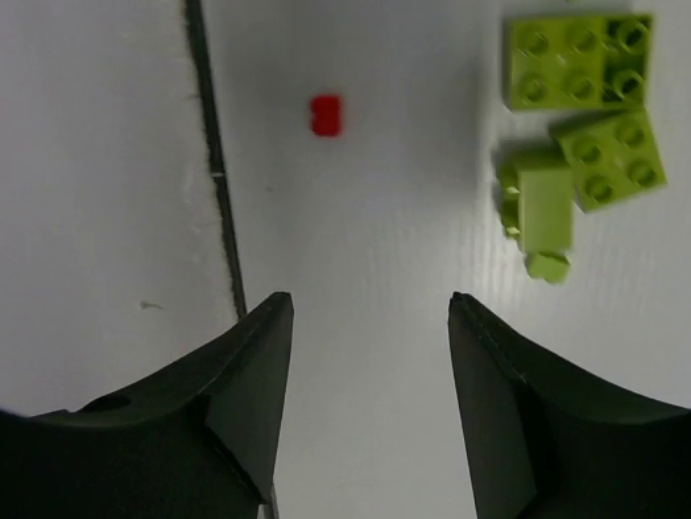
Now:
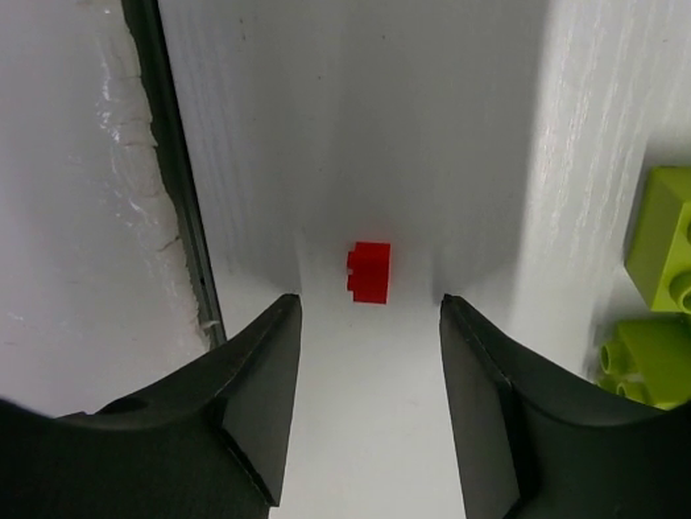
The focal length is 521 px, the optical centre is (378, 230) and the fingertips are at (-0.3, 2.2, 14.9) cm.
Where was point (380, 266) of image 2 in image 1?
[332, 108]
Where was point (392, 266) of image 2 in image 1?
[341, 110]
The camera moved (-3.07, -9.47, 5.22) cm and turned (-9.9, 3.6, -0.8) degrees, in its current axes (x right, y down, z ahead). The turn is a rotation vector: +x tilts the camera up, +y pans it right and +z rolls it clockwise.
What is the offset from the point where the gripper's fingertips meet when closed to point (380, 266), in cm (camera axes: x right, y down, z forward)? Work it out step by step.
Same point in image 1: (332, 108)
Lens distortion: small
Without the rotation = (332, 108) rotated by (9.9, -3.6, 0.8) degrees = (297, 6)
Shift in y = 6 − 266 = -260 px
Pixels from centre = 6 − 230 = -224 px
Depth = (focal length × move down − pixels from centre × move ahead) / shift = (521 × (-9.47) − (-224) × 5.22) / (-260) = (-4933.87 − (-1169.28)) / (-260) = -3764.59 / (-260) = 14.5 cm
Right of the camera = (x − centre x) × depth / focal length = (380 − 378) × 14.5 / 521 = 0.1 cm
Down from the camera = (y − centre y) × depth / focal length = (266 − 230) × 14.5 / 521 = 1.0 cm
From the fingertips = (right, down, depth) − fingertips = (0.1, 1.0, 14.5) − (-0.3, 2.2, 14.9) = (0.4, -1.2, -0.4) cm
Would closing now pinch that exact spot? maybe
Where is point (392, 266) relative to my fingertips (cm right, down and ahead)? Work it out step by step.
Same point in image 1: (341, 110)
Lens distortion: small
Without the rotation = (341, 110) rotated by (9.9, -3.6, 0.8) degrees = (307, 8)
Shift in y = 8 − 266 = -258 px
Pixels from centre = 8 − 230 = -222 px
Depth = (focal length × move down − pixels from centre × move ahead) / shift = (521 × (-9.47) − (-222) × 5.22) / (-258) = (-4933.87 − (-1158.84)) / (-258) = -3775.03 / (-258) = 14.6 cm
Right of the camera = (x − centre x) × depth / focal length = (392 − 378) × 14.6 / 521 = 0.4 cm
Down from the camera = (y − centre y) × depth / focal length = (266 − 230) × 14.6 / 521 = 1.0 cm
From the fingertips = (right, down, depth) − fingertips = (0.4, 1.0, 14.6) − (-0.3, 2.2, 14.9) = (0.7, -1.2, -0.3) cm
Would closing now pinch that exact spot? maybe
